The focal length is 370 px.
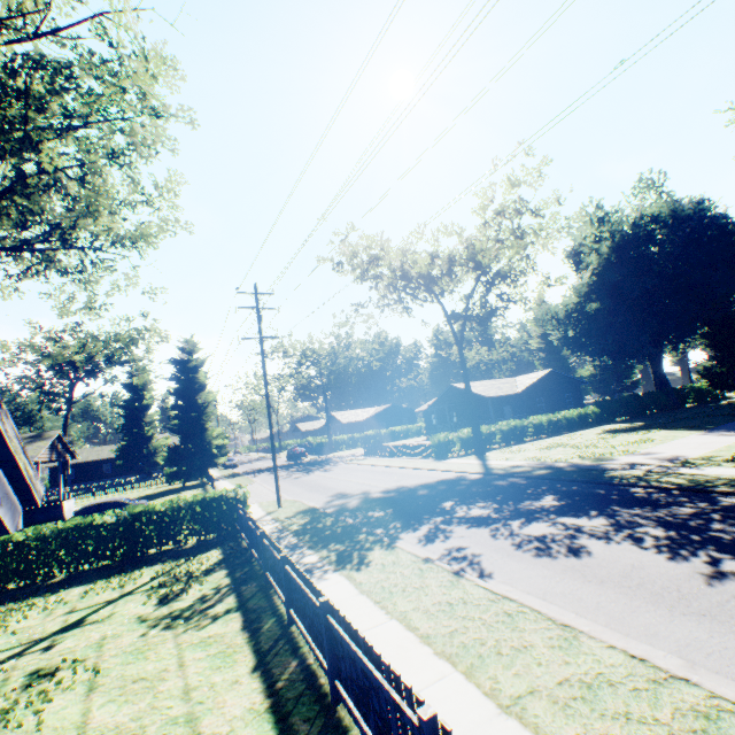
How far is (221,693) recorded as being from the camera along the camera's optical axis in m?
5.44

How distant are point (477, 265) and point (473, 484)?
17.8 m

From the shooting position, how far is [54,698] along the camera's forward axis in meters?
5.91

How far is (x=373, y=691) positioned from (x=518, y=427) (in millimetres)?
32182

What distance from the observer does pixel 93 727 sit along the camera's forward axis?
5.12 meters

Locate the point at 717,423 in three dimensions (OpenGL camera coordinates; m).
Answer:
(24.38, -3.88, -25.62)

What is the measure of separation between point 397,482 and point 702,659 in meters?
16.8

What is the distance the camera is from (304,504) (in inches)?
720

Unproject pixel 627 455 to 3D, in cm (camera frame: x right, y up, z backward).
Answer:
(1337, -452, -1889)

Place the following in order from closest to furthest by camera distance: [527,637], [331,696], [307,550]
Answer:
[331,696]
[527,637]
[307,550]

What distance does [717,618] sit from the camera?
5430mm

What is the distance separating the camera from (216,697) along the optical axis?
535 cm

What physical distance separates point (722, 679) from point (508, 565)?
4104mm

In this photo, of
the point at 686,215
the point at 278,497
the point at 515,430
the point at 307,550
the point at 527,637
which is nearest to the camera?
the point at 527,637

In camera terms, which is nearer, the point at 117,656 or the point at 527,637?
the point at 527,637

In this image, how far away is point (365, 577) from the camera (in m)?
8.52

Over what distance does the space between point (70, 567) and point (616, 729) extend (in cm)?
1540

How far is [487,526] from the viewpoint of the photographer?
11.1 m

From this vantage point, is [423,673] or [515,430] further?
[515,430]

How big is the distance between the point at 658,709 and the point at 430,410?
5093 centimetres

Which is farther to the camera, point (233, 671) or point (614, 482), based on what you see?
point (614, 482)

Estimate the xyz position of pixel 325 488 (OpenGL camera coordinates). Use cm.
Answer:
(-261, -754, -2288)

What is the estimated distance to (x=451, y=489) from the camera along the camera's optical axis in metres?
17.0
